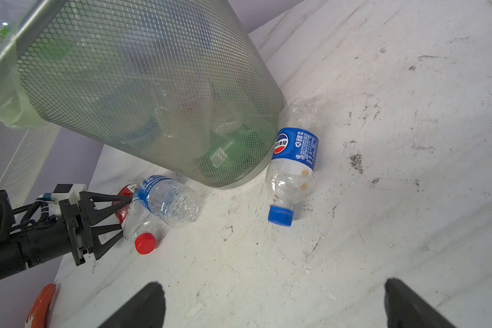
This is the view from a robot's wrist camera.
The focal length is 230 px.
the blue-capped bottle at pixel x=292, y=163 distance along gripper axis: 18.8 centimetres
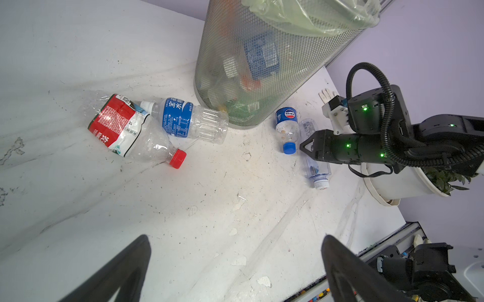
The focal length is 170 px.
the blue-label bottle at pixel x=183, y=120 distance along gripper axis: 23.5 centimetres
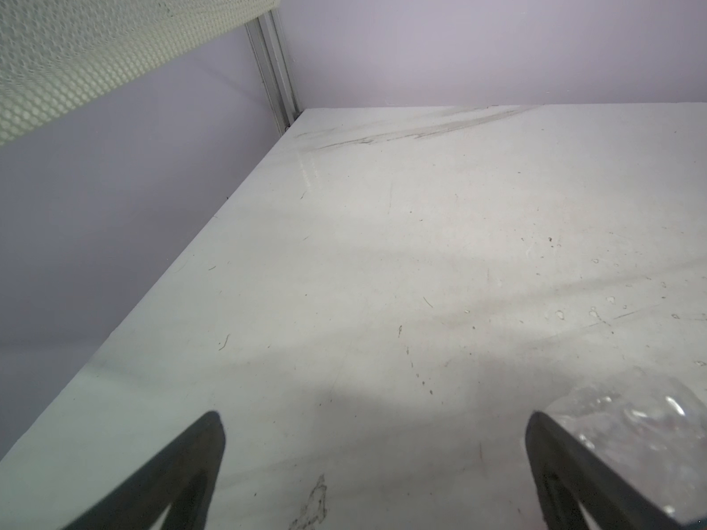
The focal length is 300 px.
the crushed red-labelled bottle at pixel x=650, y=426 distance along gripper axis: 2.8 centimetres
